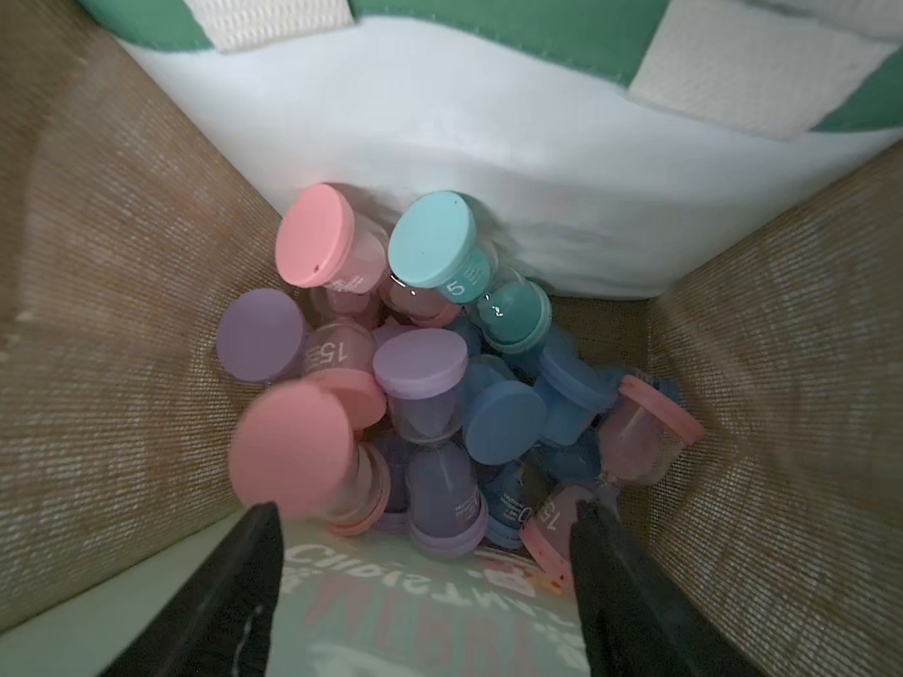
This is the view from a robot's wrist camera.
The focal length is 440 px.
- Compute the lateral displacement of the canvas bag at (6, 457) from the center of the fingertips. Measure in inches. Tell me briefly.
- Estimate: 4.2in left.
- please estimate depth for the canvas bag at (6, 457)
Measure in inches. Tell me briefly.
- Around 4.5in.
